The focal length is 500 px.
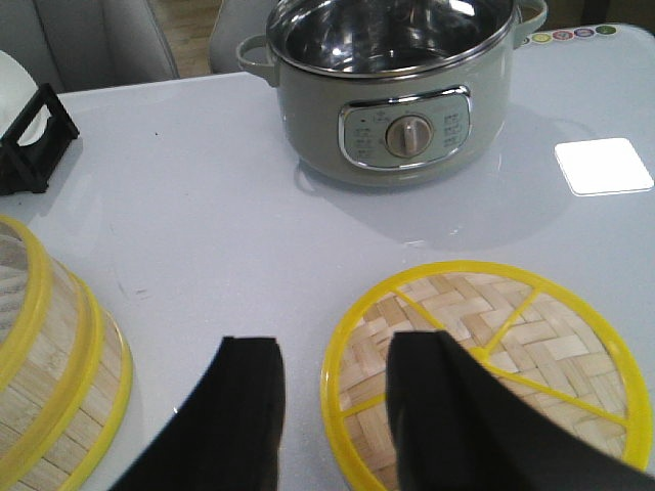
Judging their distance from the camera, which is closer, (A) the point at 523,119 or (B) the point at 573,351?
(B) the point at 573,351

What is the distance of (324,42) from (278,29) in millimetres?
65

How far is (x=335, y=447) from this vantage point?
345mm

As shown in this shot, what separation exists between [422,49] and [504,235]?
23.2 centimetres

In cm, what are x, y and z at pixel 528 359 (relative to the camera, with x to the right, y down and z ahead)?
(14.1, 8.7, 34.9)

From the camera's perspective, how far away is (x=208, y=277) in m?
0.49

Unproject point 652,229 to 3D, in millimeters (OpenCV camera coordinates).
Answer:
(294, -4, 456)

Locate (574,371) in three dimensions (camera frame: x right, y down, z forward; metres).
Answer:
(0.170, 0.094, 0.345)

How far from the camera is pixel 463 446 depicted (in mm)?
77

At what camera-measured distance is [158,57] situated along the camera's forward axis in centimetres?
77.6

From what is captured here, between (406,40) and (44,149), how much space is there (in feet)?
1.50

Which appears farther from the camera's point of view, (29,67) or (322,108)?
(29,67)

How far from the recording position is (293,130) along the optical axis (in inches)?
20.34

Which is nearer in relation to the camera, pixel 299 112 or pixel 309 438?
pixel 309 438

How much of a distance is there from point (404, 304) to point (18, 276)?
0.964 ft

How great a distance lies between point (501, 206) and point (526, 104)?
7.02 inches

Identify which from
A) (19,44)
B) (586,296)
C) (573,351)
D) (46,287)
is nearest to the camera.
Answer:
(46,287)

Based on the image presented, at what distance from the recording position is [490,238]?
473mm

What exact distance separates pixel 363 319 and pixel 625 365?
0.610 ft

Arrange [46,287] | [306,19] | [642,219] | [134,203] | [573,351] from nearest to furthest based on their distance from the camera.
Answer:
[46,287]
[573,351]
[642,219]
[306,19]
[134,203]

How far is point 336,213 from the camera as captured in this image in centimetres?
52.3

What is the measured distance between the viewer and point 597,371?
347mm

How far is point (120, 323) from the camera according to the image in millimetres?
462
